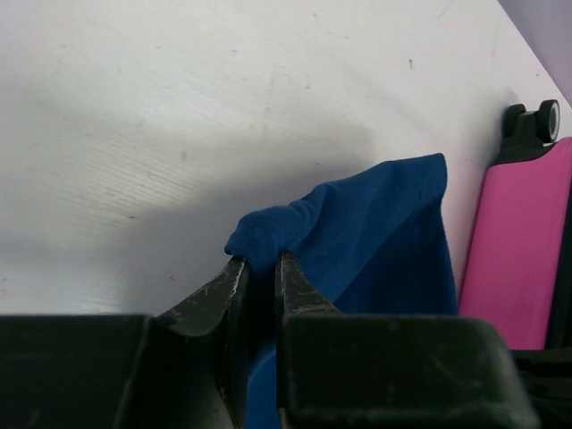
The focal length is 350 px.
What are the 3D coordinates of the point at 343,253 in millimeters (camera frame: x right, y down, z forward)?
(31, 17, 169)

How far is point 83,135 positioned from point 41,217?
0.167 ft

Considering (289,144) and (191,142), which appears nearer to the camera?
(191,142)

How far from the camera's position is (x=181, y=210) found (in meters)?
0.231

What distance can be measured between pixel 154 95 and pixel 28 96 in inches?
2.60

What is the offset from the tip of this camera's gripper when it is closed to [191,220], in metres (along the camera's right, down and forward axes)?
(-0.053, -0.015, 0.085)

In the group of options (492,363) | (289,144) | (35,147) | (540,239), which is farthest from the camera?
(540,239)

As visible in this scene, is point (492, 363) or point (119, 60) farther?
point (119, 60)

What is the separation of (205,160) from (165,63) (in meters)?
0.065

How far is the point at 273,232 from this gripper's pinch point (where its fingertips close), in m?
0.014

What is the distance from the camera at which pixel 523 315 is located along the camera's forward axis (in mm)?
344

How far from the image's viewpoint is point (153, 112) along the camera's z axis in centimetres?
21.9

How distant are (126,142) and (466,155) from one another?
380 mm

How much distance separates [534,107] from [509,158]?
167 millimetres

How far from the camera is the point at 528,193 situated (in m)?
0.376

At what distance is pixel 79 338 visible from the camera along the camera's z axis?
33mm

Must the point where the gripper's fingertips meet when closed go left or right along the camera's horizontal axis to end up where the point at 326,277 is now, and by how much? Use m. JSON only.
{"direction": "right", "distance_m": 0.028}

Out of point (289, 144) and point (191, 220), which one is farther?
point (289, 144)

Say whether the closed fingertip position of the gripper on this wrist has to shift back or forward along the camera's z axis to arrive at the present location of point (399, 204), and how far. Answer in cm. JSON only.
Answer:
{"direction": "forward", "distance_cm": 4.5}

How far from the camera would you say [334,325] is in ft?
0.111

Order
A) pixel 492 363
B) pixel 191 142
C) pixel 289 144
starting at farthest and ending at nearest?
pixel 289 144 > pixel 191 142 > pixel 492 363

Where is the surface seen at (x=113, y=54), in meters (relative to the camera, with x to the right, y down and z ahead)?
(-0.098, -0.096, 0.204)

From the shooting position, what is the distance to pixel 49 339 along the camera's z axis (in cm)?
3.3

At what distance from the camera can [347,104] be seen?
0.308 m

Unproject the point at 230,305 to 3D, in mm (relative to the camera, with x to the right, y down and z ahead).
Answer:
(-12, 22, 86)

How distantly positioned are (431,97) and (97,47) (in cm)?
32.1

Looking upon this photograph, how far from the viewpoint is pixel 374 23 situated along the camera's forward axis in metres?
0.322
